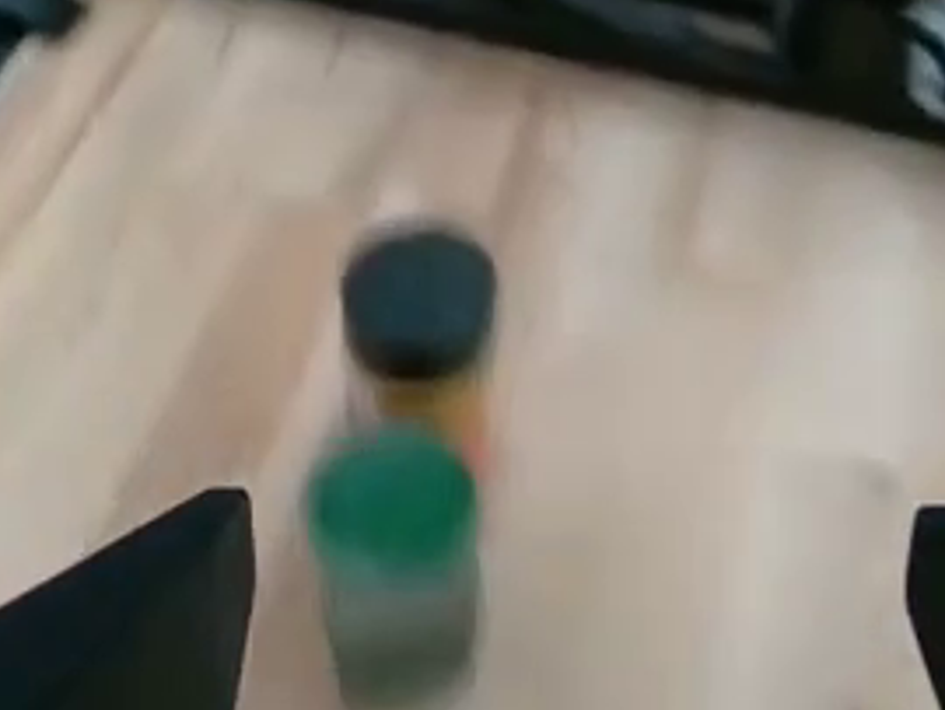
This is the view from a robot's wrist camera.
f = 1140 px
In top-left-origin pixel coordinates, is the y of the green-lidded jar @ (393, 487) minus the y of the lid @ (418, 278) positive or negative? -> positive
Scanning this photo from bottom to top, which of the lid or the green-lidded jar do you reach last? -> the lid
